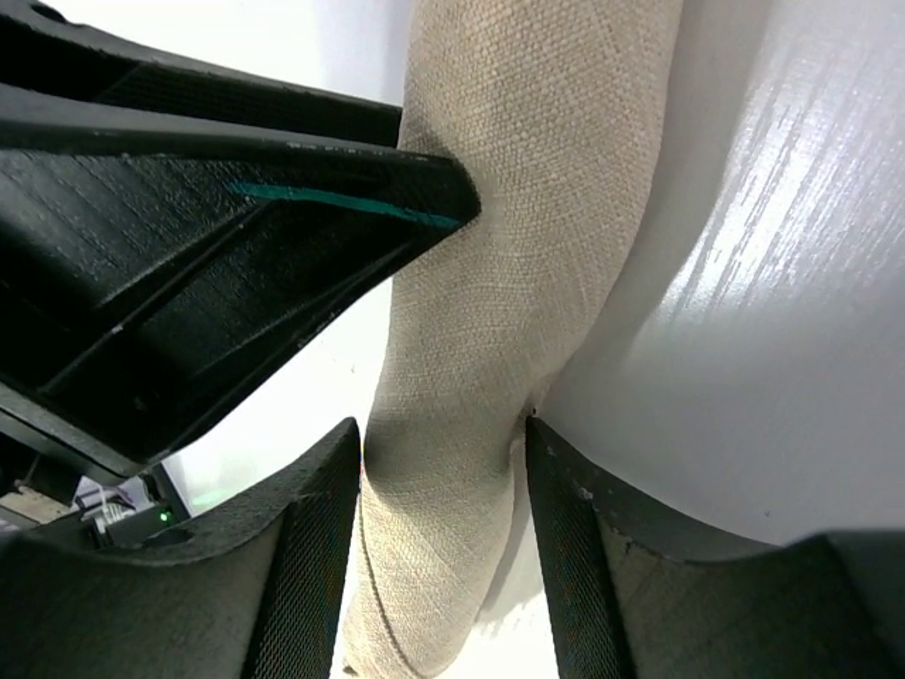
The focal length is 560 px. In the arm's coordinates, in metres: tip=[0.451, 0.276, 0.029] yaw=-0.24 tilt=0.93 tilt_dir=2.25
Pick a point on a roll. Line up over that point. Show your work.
Roll: pixel (523, 212)
Spot straight below the gripper: (442, 418)
Gap right in the picture ≈ 0.032 m
Gap up in the picture ≈ 0.057 m
Picture right, in the arm's axes = (cos(yaw), sin(yaw)) = (cos(-0.24), sin(-0.24)) = (0.971, -0.238)
Picture up, in the arm's axes = (-sin(yaw), cos(yaw)) = (0.238, 0.971)
Move = gap right · picture right + gap up · picture up = 0.032 · (0.971, -0.238) + 0.057 · (0.238, 0.971) = (0.045, 0.048) m
Target = tip + move = (0.451, 0.276) + (0.045, 0.048) = (0.496, 0.324) m
Length of the move = √(0.045² + 0.048²) = 0.066 m
Lined up to begin with (within 0.02 m)? 0.066 ≥ 0.02, so no
